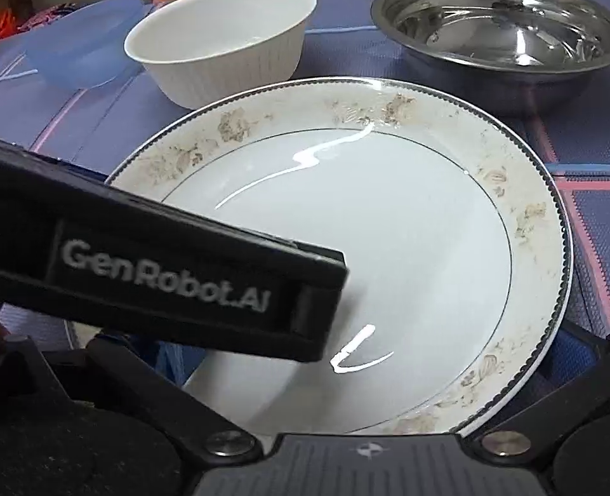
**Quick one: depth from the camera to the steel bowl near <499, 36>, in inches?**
9.7 inches

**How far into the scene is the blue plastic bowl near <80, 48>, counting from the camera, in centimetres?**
27.8 centimetres

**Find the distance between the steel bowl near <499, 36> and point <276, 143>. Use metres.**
0.162 metres

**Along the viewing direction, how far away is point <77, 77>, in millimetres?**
303 millimetres

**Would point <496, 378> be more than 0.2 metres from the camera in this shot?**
no

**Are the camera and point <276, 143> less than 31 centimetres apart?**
yes

